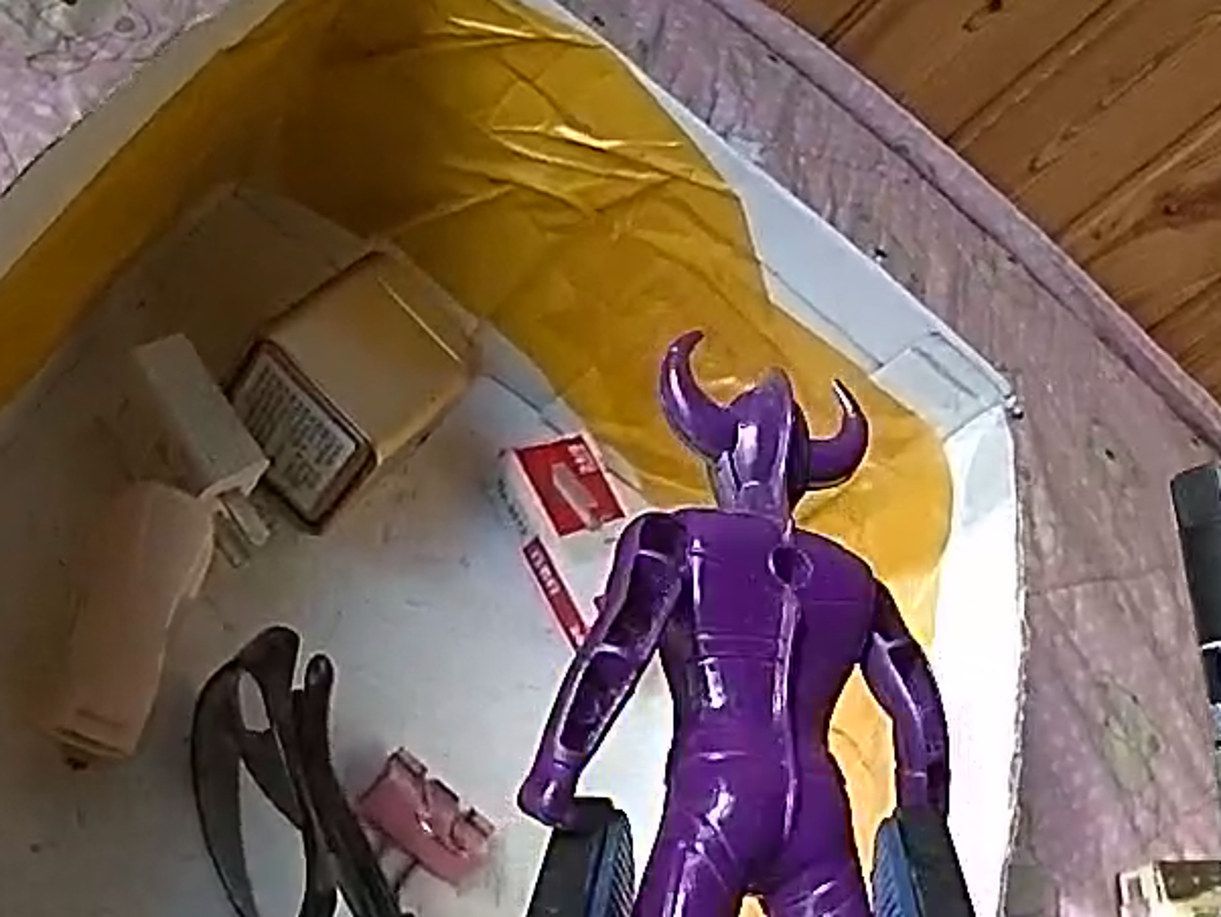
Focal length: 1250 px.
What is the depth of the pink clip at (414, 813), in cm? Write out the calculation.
Actual size: about 3.7 cm
Edge pixels: (371, 777), (482, 872)
Size in the image = sqrt((482 - 371)^2 + (872 - 777)^2) = 146 px
Distance from the camera = focal length * actual size / size in the image = 1250 * 3.7 / 146 = 31.7 cm
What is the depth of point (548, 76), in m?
0.315
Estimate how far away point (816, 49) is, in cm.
65.6
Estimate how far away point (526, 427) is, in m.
0.388
